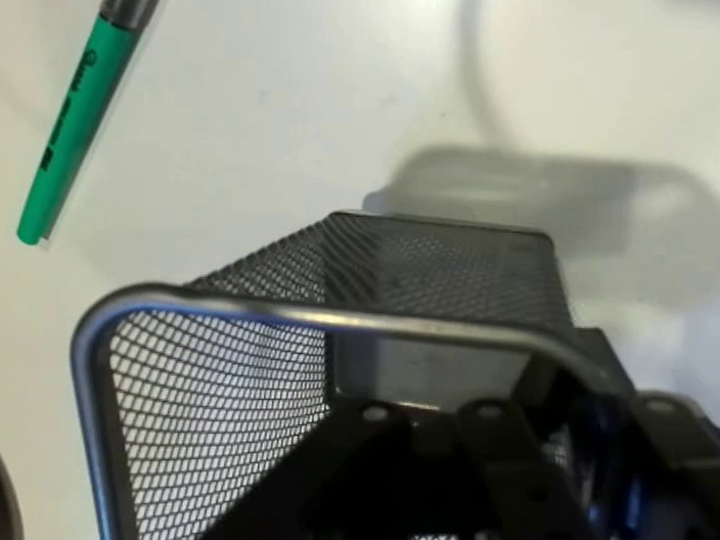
Which one is closer up, the point at (676, 313) or the point at (25, 403)? the point at (676, 313)
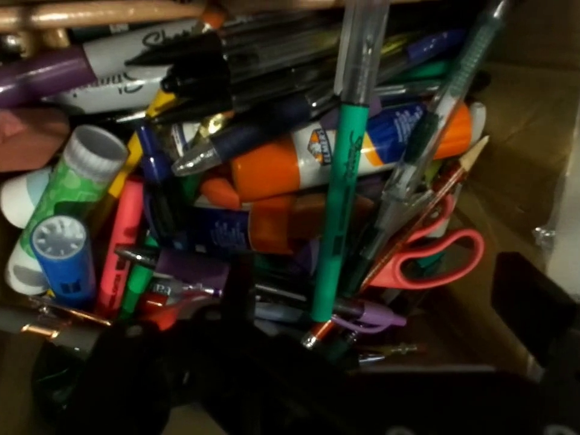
Which one is closer up, the sharp pencil at (448, 182) or the fat purple marker at (41, 75)? the fat purple marker
